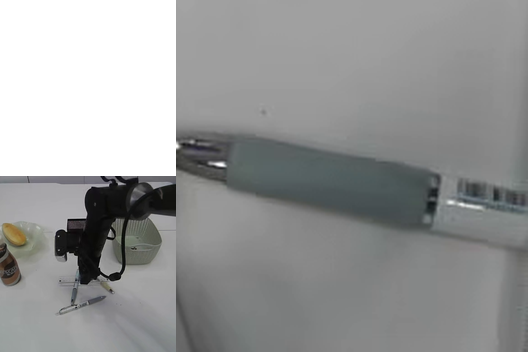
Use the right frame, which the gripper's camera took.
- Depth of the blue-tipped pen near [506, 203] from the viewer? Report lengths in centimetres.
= 17.5
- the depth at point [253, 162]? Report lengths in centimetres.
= 17.4
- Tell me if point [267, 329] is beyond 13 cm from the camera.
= Yes
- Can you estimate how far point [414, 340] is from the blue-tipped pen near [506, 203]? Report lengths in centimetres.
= 3.5
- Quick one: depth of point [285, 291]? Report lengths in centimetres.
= 18.5
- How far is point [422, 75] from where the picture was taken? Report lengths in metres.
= 0.181
